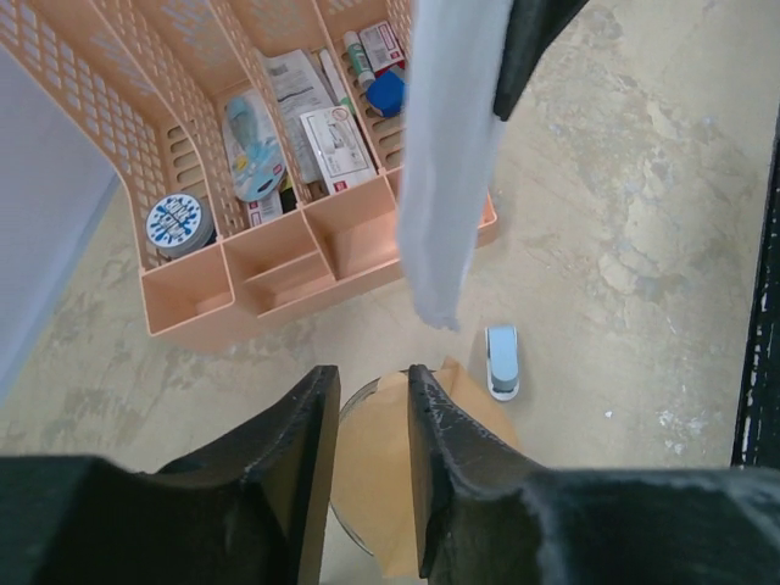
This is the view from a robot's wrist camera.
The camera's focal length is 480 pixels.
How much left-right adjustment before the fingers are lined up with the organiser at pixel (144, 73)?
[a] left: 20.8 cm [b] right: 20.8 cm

a

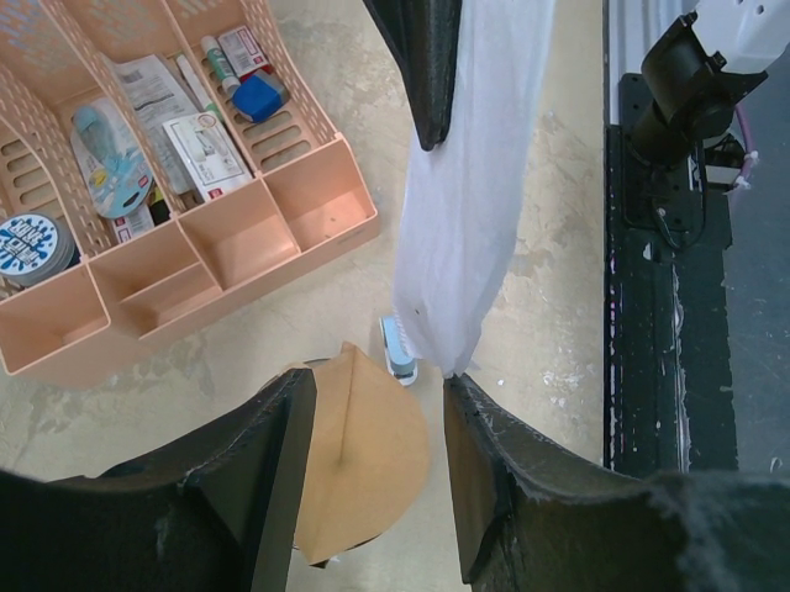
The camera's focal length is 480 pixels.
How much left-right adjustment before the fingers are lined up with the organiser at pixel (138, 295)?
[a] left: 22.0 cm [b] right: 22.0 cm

a

